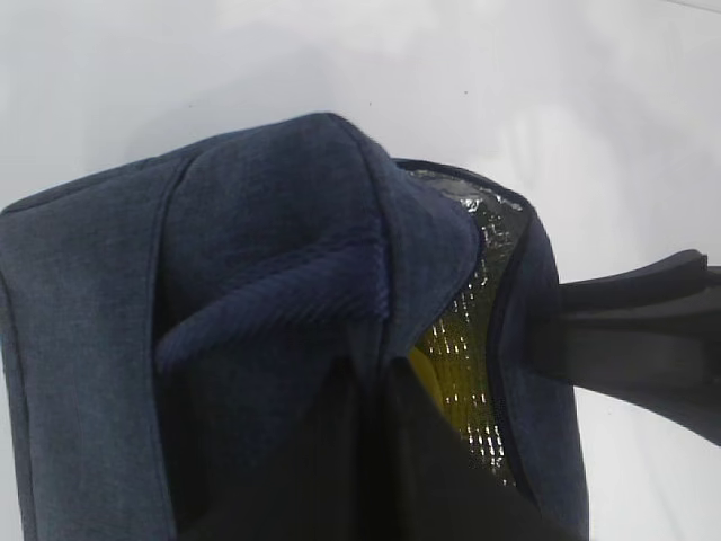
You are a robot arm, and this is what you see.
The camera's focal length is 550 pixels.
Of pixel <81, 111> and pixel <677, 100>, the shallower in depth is pixel <81, 111>.
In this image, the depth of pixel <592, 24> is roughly 49.9 centimetres.
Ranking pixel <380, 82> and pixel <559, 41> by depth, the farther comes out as pixel <559, 41>.
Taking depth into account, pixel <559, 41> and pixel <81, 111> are 37.9 centimetres apart.
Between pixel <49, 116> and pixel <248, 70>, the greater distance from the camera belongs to pixel <248, 70>.
